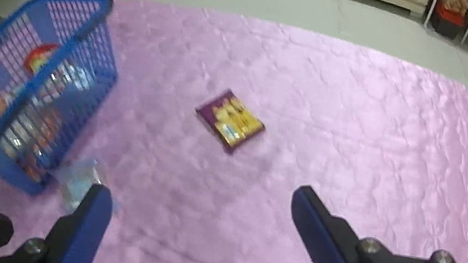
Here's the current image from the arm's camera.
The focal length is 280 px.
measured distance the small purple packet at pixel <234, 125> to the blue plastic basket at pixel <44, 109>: 0.205 m
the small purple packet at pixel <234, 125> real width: 0.048 m
